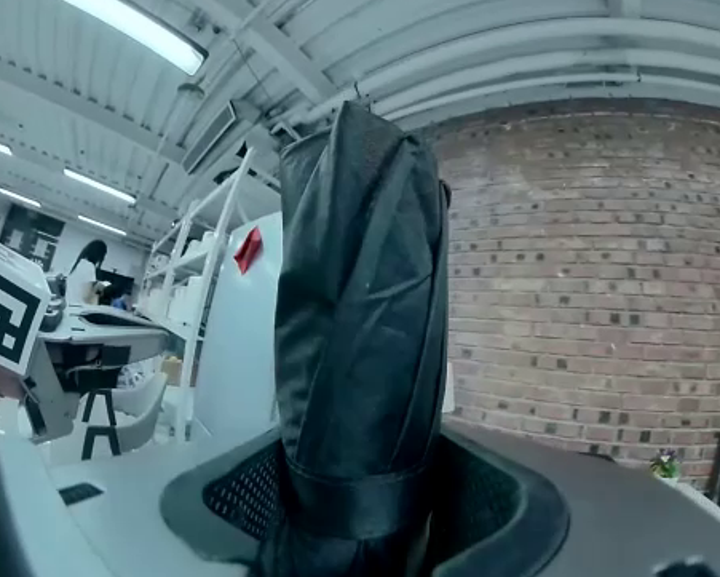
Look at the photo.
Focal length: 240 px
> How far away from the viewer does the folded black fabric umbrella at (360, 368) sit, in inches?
2.5 inches
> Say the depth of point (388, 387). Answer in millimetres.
65 millimetres
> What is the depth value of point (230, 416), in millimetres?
675 millimetres
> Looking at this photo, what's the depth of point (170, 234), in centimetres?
207.7 centimetres
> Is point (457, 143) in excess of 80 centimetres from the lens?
Yes
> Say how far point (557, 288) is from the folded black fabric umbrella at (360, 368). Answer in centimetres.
100.7 centimetres
